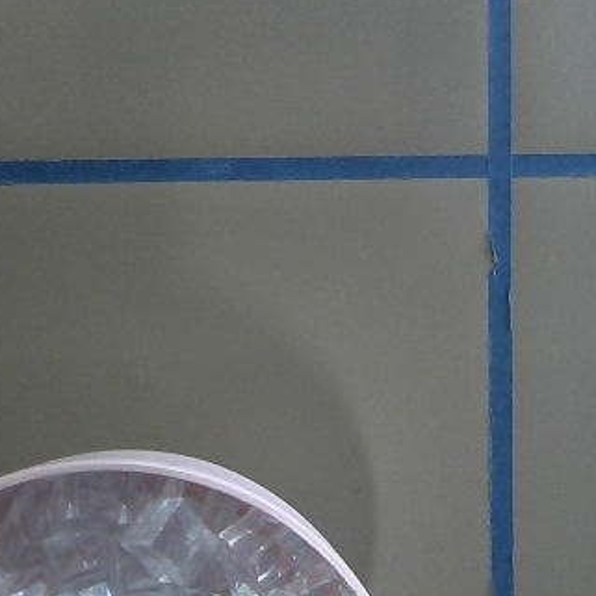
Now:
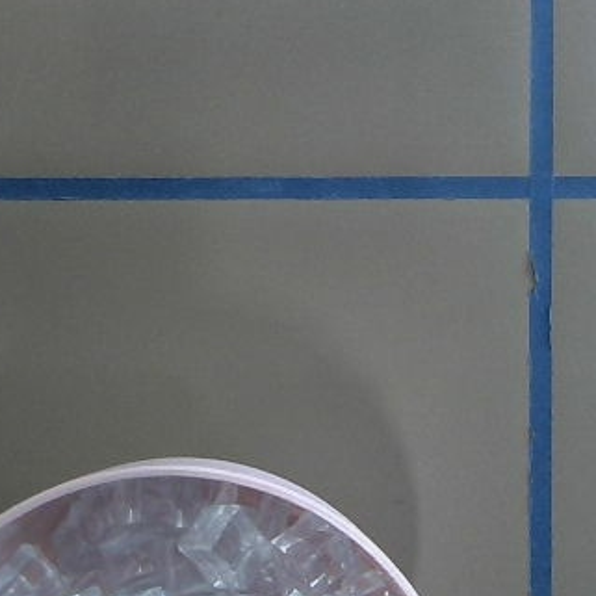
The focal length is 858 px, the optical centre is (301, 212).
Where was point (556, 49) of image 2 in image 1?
[514, 22]
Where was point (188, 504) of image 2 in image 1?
[131, 498]
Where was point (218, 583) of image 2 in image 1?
[163, 579]
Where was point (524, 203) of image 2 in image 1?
[482, 182]
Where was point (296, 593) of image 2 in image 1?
[244, 587]
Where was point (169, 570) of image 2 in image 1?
[115, 566]
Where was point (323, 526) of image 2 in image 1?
[272, 518]
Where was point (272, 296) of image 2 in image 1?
[223, 281]
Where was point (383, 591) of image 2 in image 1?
[336, 583]
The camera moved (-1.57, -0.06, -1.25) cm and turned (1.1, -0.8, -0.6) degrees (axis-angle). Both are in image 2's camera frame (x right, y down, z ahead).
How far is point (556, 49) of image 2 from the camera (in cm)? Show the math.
In image 1: (514, 22)
Lens distortion: small
Without the rotation = (514, 22) rotated by (-1.1, 0.8, 0.6) degrees = (528, 41)
Shift in x = 528 - 556 = -28 px
Pixels from centre = 528 - 301 = 227 px
Depth = (focal length × move right - pixels from centre × move ahead) / shift = (858 × (-1.57) - 227 × (-1.25)) / (-28) = (-1347.06 - (-283.75)) / (-28) = -1063.31 / (-28) = 38.0 cm
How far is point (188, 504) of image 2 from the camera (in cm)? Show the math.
In image 1: (131, 498)
Lens distortion: small
Without the rotation = (131, 498) rotated by (-1.1, 0.8, 0.6) degrees = (139, 514)
Shift in x = 139 - 188 = -49 px
Pixels from centre = 139 - 301 = -162 px
Depth = (focal length × move right - pixels from centre × move ahead) / shift = (858 × (-1.57) - (-162) × (-1.25)) / (-49) = (-1347.06 - 202.5) / (-49) = -1549.56 / (-49) = 31.6 cm
